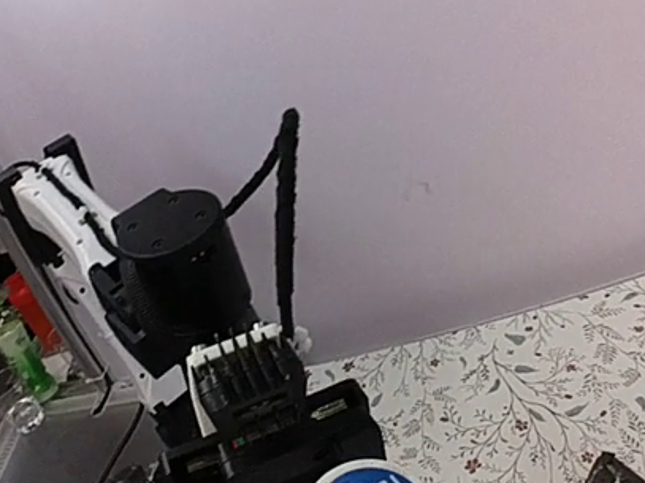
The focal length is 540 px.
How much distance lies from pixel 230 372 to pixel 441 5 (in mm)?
552

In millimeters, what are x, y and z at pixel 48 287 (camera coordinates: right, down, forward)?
(-418, 72, 753)

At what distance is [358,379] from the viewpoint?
2.369 ft

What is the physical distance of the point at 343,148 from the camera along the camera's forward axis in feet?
2.22

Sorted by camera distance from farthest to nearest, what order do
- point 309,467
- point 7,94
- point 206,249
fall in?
point 7,94
point 206,249
point 309,467

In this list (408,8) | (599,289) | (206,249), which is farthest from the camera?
(599,289)

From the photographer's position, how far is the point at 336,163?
0.69m

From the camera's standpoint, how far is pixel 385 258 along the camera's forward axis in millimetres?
757

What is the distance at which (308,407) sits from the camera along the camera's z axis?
23.6 centimetres

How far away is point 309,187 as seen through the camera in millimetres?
705

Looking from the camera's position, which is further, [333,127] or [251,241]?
[251,241]

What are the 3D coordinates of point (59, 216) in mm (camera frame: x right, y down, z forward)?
(-215, -19, 406)

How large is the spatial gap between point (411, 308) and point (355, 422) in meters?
0.58

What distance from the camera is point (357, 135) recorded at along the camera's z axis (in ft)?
2.20

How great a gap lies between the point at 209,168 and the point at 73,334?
1.204 feet

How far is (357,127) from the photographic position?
66.4cm

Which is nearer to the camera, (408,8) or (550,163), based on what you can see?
(408,8)

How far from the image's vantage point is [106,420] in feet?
2.58

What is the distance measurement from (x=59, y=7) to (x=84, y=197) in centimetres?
33.4

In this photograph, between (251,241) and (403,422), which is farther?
(251,241)

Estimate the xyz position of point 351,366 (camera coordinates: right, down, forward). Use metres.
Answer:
(0.039, 0.177, 0.751)

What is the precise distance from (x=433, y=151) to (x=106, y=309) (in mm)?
472

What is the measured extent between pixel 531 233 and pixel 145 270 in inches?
24.50
